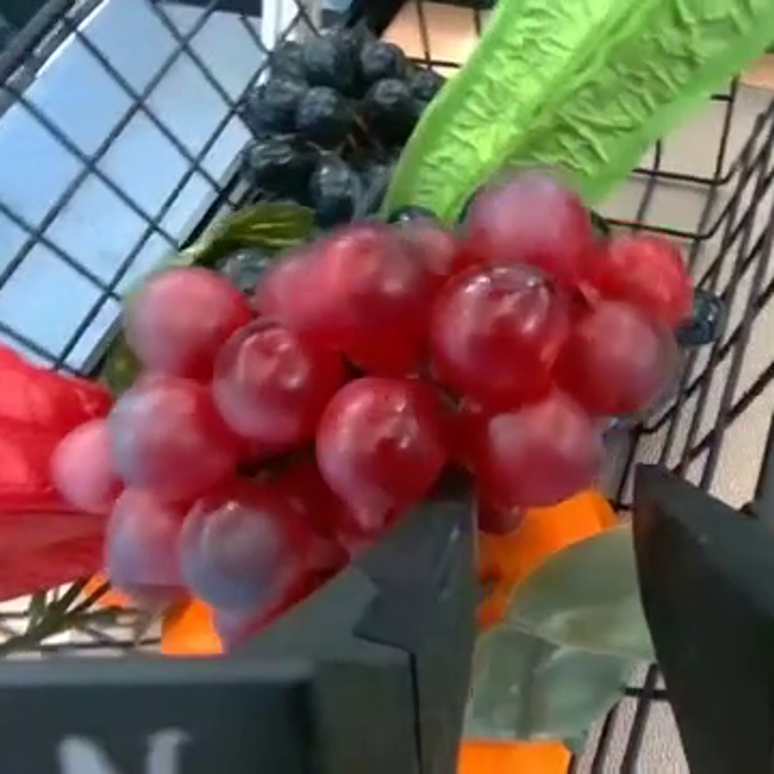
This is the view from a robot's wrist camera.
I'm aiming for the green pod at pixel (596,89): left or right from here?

Right.

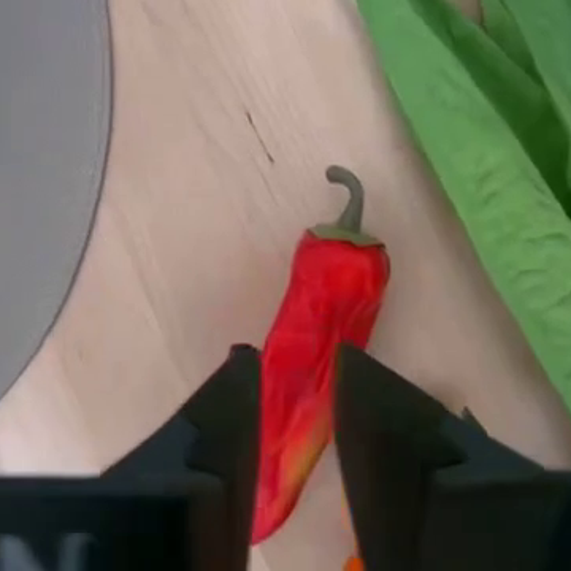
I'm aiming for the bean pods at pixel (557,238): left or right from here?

Right.

